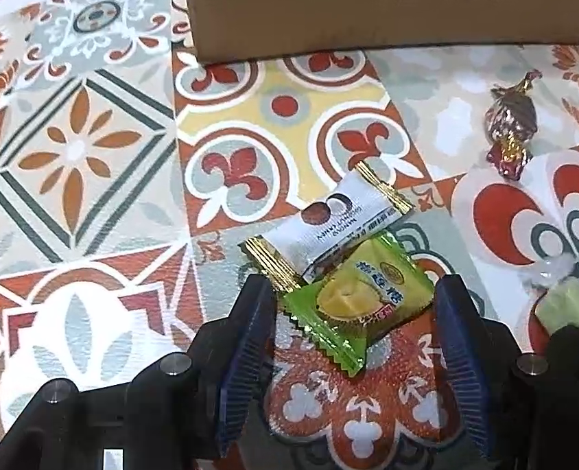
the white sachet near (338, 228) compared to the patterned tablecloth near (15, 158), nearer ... the white sachet
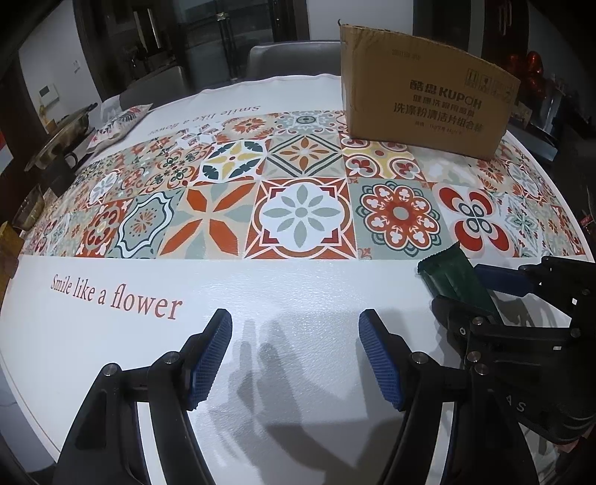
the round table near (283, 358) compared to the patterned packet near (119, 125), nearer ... the round table
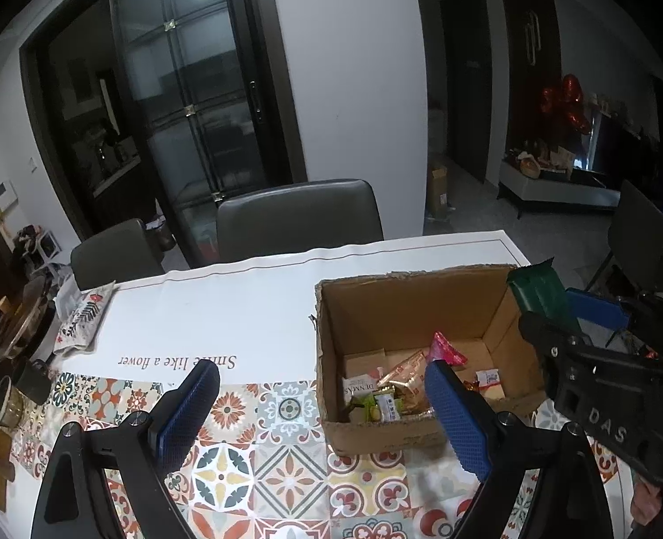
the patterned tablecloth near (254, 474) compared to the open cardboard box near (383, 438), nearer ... the open cardboard box
